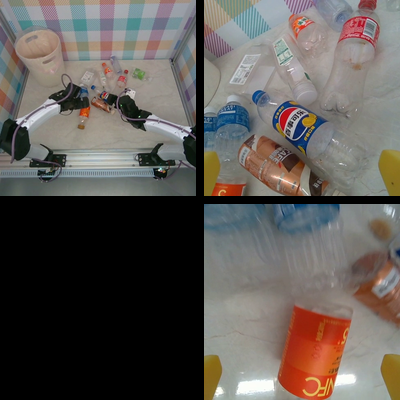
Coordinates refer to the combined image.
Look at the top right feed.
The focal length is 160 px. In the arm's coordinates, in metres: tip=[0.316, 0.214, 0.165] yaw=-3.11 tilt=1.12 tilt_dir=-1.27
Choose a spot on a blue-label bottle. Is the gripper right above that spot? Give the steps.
Blue-label bottle: pixel (297, 123)
Where the gripper would land: (347, 180)
Offset right in the picture ≈ -0.051 m
Offset up in the picture ≈ 0.071 m
Picture right, in the arm's axes = (cos(yaw), sin(yaw)) = (cos(-3.11), sin(-3.11)) = (-1.000, -0.032)
Picture up, in the arm's axes = (-sin(yaw), cos(yaw)) = (0.032, -1.000)
Move = offset right × picture right + offset up × picture up = -0.051 × (-1.000, -0.032) + 0.071 × (0.032, -1.000) = (0.053, -0.069) m
New position = tip + move = (0.316, 0.214) + (0.053, -0.069) = (0.369, 0.145) m
Distance to move = √(0.053² + (-0.069)²) = 0.087 m
Lined up (within 0.02 m)? 0.087 ≥ 0.02, so no
